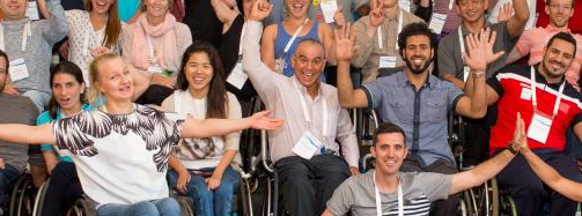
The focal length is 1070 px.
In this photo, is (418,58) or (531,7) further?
(531,7)

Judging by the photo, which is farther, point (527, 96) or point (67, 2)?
point (67, 2)

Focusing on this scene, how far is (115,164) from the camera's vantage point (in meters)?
4.04

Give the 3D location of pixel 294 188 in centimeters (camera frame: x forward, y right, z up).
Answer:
(472, 2, -36)

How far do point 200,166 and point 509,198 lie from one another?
141cm

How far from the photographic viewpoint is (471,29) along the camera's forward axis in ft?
19.0

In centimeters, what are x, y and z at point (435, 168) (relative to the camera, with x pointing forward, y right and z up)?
(490, 66, -28)

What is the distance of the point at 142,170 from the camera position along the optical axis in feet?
13.2

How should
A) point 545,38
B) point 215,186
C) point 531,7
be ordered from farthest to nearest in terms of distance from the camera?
point 531,7 > point 545,38 > point 215,186

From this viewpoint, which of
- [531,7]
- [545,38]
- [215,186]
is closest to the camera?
[215,186]

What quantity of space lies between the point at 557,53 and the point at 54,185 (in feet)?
7.86

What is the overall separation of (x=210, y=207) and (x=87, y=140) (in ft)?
2.63

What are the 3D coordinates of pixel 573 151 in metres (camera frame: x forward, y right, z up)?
(5.54, 1.47, -0.23)

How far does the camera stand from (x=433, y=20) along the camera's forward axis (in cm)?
614

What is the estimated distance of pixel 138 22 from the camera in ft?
18.5

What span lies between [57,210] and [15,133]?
2.12 feet

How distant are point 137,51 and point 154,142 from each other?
1.56 metres

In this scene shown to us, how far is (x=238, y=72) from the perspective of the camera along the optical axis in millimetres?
5541

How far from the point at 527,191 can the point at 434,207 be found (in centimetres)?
50

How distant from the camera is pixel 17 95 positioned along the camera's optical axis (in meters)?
5.03

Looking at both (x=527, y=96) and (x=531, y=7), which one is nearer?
(x=527, y=96)

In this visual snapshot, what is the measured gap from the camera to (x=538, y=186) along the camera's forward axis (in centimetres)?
487

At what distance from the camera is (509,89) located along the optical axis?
5.23m
